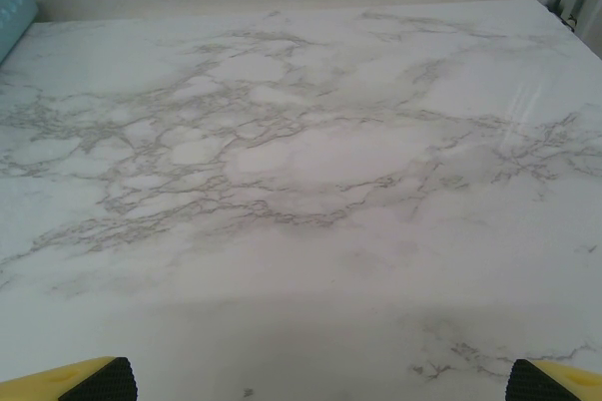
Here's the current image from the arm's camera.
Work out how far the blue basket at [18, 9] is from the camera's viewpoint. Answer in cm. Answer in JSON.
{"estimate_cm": 33.2}
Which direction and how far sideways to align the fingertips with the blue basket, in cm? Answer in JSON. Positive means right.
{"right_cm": -25.8}
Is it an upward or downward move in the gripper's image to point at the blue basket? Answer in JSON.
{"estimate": "up"}
